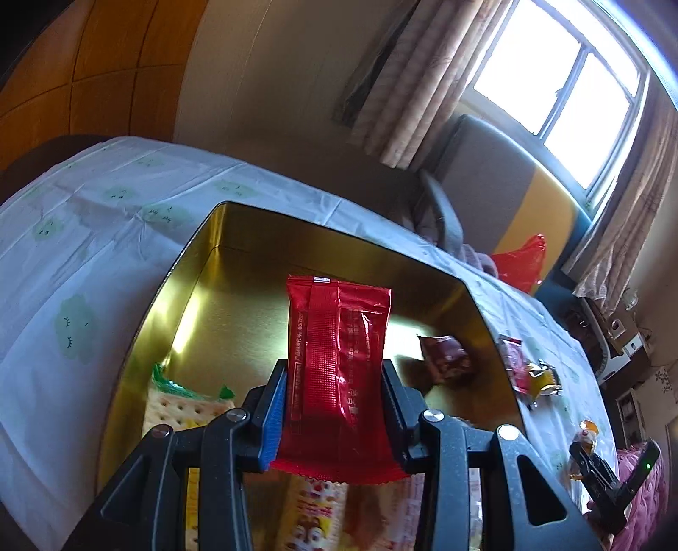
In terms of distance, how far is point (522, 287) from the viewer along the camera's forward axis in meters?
0.63

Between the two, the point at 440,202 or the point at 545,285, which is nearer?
the point at 440,202

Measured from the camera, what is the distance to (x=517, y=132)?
0.88m

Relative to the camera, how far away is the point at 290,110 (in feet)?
3.36

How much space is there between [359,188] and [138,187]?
112.5cm

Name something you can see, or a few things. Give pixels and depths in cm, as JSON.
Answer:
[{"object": "red foil snack packet", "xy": [337, 360], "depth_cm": 10.5}, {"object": "open gold-lined box", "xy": [237, 263], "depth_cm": 22.5}, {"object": "cartoon-printed packet", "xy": [314, 517], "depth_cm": 9.4}, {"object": "small dark red packet", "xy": [445, 356], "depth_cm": 21.0}, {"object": "cracker pack", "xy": [178, 407], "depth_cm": 10.6}]

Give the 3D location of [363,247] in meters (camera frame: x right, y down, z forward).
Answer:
(0.028, -0.045, 0.240)

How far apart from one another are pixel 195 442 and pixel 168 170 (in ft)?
1.28

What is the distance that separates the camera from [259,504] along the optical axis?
0.11 metres

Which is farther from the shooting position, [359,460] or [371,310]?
[371,310]

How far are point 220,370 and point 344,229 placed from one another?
0.25m

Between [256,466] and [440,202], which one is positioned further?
[440,202]

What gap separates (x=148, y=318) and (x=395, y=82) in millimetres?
1033

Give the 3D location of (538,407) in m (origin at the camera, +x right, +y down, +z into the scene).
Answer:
(0.287, 0.156, 0.254)

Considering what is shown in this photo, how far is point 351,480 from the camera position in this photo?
91 mm

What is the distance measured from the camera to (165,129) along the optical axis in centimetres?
107.3

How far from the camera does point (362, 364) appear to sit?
105mm

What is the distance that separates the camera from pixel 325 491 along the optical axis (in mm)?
106
